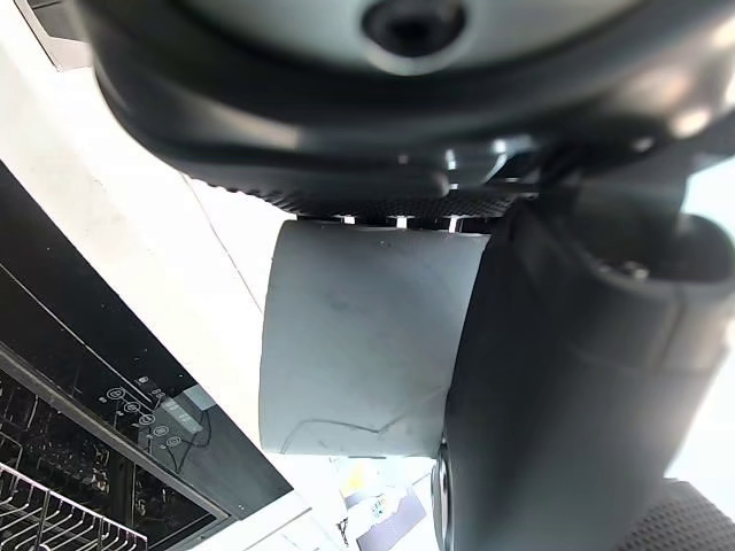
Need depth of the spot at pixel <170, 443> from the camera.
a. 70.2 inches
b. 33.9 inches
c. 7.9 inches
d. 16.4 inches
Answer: d
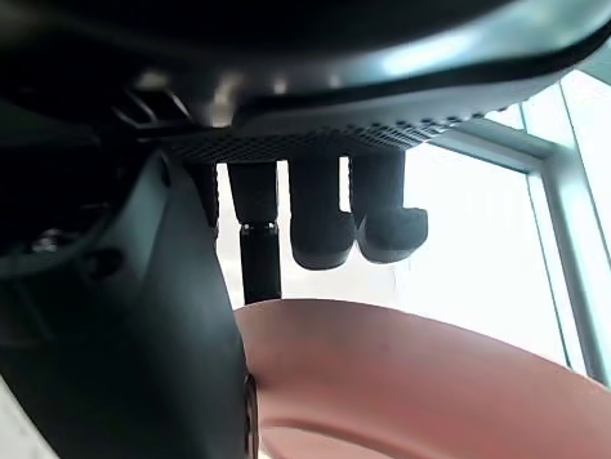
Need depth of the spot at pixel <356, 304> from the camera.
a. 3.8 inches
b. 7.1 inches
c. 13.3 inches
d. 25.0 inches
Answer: a
